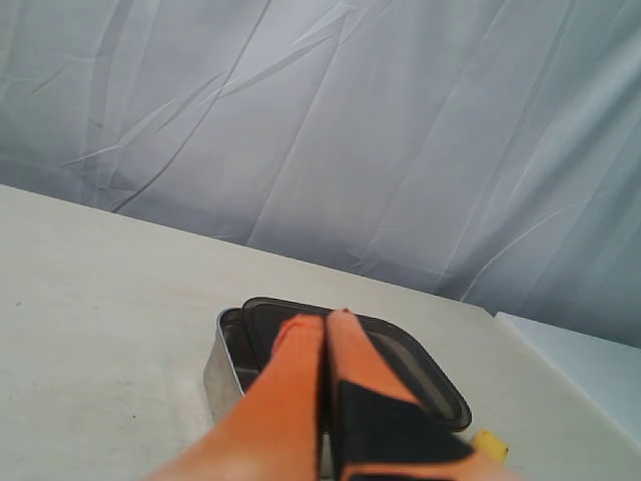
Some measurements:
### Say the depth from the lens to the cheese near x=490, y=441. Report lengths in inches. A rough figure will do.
roughly 19 inches

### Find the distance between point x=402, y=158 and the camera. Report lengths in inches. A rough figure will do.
roughly 34 inches

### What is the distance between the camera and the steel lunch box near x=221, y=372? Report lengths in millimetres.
roughly 408 millimetres

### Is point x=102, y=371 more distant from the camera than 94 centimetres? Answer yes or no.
no

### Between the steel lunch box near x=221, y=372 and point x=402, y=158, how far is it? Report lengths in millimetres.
roughly 565 millimetres

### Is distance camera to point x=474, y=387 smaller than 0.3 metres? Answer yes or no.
no

